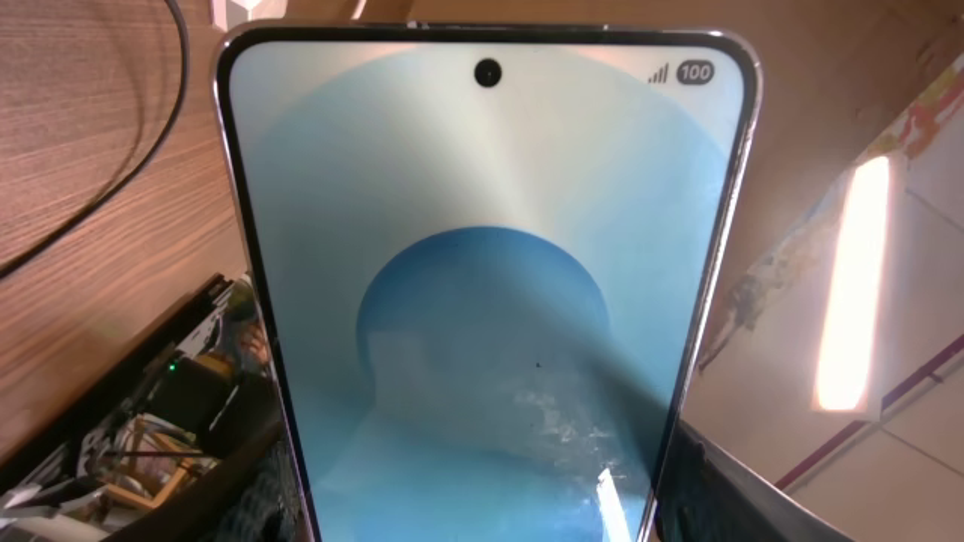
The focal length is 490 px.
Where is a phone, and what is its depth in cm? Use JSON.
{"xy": [487, 170], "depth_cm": 6.6}
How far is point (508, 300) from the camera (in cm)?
7.5
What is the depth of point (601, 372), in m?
0.080
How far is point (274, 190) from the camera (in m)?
0.066
